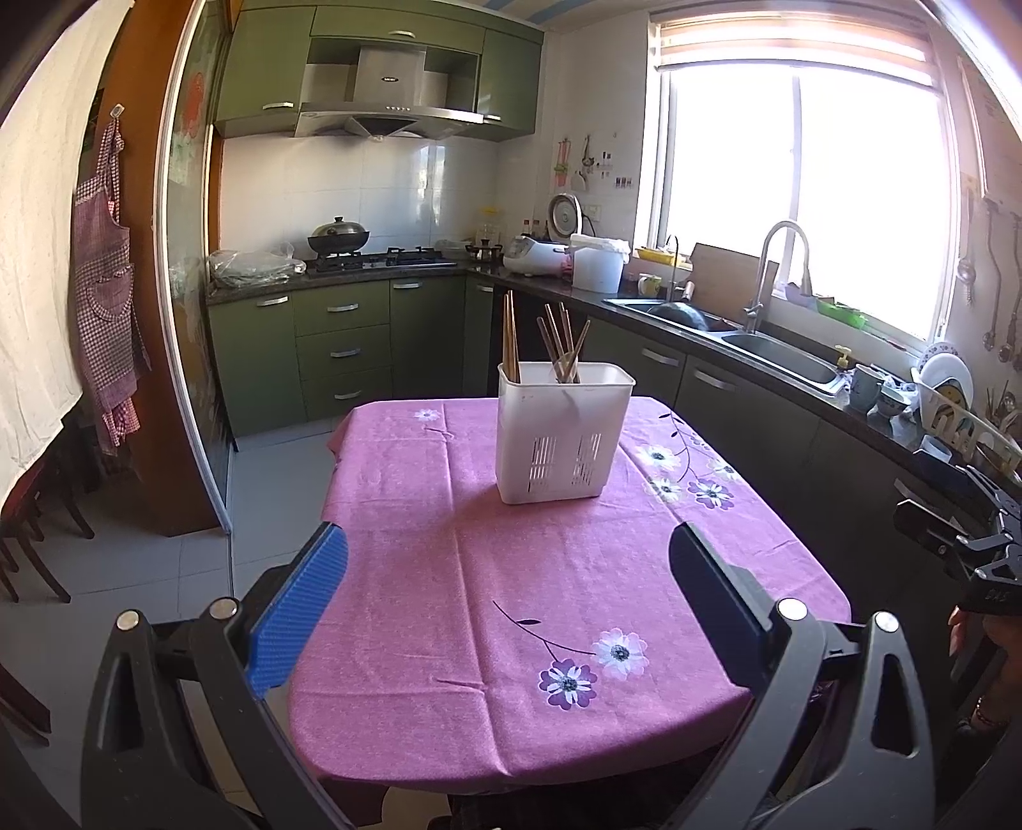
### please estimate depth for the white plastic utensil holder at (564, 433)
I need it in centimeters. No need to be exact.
42 cm.

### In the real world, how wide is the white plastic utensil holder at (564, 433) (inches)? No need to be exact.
6 in.

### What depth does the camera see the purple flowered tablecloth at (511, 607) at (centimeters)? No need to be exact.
33 cm.

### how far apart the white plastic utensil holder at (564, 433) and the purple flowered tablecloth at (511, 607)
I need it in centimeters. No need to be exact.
19 cm.

